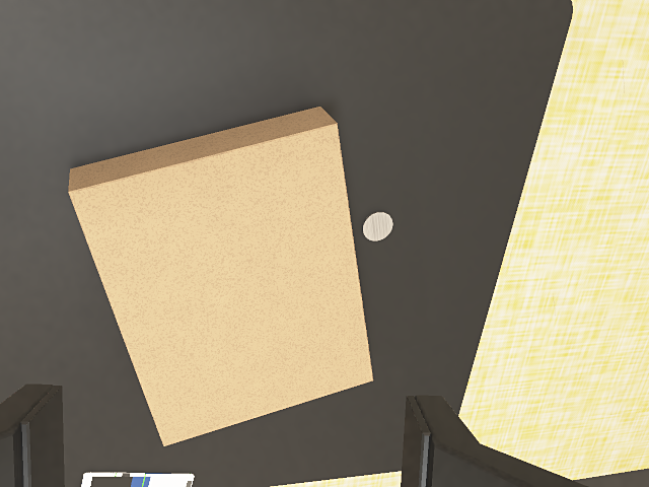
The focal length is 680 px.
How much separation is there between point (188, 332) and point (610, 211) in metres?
0.342

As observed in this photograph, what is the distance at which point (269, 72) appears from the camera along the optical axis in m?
0.412

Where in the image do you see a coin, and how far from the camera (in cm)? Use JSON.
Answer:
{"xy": [377, 225], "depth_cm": 48.4}

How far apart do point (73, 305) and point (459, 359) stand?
31.1cm

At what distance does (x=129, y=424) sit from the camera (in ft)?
1.657

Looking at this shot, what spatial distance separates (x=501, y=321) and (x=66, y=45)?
38.9 centimetres

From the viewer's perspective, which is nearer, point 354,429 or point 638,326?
point 354,429

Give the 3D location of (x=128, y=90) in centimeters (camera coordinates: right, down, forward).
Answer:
(-11.4, -8.9, 39.3)

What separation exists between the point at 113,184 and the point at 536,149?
29.9 cm

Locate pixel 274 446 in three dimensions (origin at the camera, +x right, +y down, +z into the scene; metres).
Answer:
(-0.041, 0.167, 0.558)

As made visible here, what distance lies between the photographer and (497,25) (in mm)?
442

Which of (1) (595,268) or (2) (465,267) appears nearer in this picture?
(2) (465,267)

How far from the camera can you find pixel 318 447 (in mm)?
573

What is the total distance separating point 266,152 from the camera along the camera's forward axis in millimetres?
397

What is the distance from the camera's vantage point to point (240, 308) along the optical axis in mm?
442

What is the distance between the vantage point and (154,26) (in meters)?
0.381

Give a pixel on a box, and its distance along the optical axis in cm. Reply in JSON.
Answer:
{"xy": [230, 270], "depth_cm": 42.6}

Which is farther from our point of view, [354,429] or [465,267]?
[354,429]

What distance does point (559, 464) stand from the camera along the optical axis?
681mm
